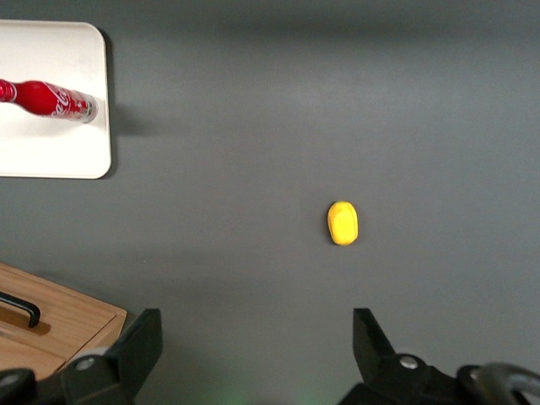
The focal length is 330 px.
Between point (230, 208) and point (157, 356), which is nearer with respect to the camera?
point (157, 356)

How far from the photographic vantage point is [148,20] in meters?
0.555

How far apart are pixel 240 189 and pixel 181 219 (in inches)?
4.91

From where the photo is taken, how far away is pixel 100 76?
56.8 cm

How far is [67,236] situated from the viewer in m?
0.617

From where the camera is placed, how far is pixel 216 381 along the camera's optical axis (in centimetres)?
66.6

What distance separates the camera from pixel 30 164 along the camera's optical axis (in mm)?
594

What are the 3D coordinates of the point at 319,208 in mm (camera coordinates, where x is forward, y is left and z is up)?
(609, -84, -11)

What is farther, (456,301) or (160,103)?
(456,301)

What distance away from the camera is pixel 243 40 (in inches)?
22.08

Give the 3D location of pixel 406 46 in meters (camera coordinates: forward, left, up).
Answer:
(0.563, -0.231, 0.273)

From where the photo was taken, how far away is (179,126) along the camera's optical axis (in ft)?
1.916

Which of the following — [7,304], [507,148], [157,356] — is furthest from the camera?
[507,148]

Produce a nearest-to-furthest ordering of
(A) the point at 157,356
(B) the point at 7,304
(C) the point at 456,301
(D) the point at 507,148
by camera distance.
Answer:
(A) the point at 157,356
(B) the point at 7,304
(D) the point at 507,148
(C) the point at 456,301

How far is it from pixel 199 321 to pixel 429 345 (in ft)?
1.533

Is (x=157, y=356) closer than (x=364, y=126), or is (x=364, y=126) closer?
(x=157, y=356)

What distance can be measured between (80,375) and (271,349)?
2.027 feet

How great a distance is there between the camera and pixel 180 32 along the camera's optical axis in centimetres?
55.8

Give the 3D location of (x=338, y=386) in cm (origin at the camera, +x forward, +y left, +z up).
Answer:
(66.8, -13.4, -38.0)

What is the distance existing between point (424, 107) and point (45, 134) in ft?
2.253

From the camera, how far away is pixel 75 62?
0.565 metres

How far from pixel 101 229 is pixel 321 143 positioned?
0.443 metres

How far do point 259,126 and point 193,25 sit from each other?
0.204 metres
